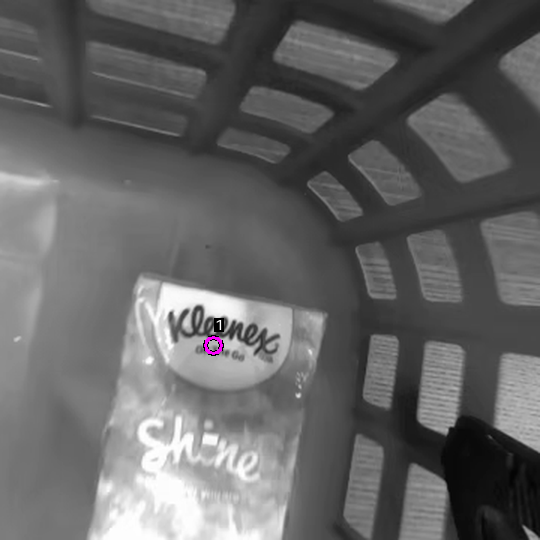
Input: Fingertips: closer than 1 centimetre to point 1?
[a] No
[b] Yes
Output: a
